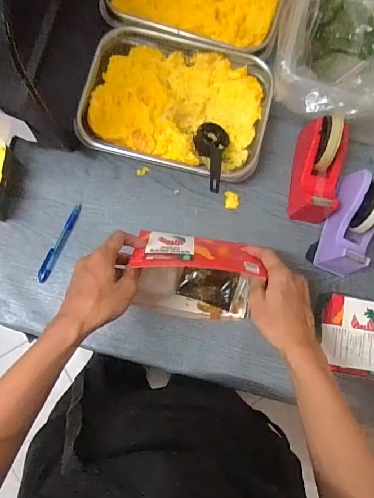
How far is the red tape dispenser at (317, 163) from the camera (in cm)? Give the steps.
Edges: (326, 115), (309, 223)
True span parallel to the image plane ≈ 17.3 cm
Span in pixels = √((326 − 309)² + (223 − 115)²) = 109 px
Focal length ≈ 390 px
Depth = focal length × true span / span in pixels = 390 × 17.3 / 109 = 61.9 cm
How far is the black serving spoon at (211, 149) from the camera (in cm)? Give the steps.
Edges: (222, 128), (209, 189)
True span parallel to the image plane ≈ 10.1 cm
Span in pixels = √((222 − 209)² + (189 − 128)²) = 62 px
Depth = focal length × true span / span in pixels = 390 × 10.1 / 62 = 63.5 cm
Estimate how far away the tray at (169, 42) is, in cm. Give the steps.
Edges: (86, 82), (267, 125)
True span parallel to the image plane ≈ 30.9 cm
Span in pixels = √((267 − 86)² + (125 − 82)²) = 186 px
Depth = focal length × true span / span in pixels = 390 × 30.9 / 186 = 64.8 cm
